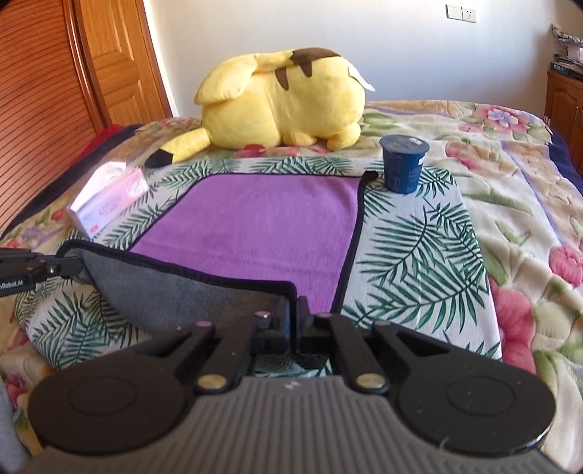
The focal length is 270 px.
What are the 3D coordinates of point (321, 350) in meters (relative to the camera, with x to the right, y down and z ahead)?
(0.010, 0.039, 0.090)

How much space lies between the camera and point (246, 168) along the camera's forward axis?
454 mm

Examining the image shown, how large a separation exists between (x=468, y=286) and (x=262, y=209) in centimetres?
25.4

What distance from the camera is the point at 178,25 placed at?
121.4cm

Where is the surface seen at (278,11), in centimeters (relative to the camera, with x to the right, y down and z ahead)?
(-7.7, -123.7, 107.8)

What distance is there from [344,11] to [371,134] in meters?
1.048

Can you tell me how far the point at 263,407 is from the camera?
4.8 cm

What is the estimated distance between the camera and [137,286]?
17.2cm

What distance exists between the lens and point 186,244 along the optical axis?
0.311 m

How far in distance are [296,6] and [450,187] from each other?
1.371 meters

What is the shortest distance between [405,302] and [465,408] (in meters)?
0.188

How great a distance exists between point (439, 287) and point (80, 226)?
0.528 meters

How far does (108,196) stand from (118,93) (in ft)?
4.365

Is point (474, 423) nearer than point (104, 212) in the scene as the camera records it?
Yes

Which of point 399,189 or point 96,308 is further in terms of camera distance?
point 399,189

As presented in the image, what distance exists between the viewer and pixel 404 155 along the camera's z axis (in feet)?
0.980

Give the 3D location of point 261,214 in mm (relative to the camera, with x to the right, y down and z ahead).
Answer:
(-38, -30, 334)

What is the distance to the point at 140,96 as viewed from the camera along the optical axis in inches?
53.25

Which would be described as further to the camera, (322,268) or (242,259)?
(242,259)

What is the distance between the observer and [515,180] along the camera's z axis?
35.7 centimetres

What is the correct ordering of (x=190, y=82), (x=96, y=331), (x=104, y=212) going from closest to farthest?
(x=96, y=331) → (x=104, y=212) → (x=190, y=82)

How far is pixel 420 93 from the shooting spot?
3.869ft

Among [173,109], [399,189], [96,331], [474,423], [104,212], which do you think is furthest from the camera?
[173,109]
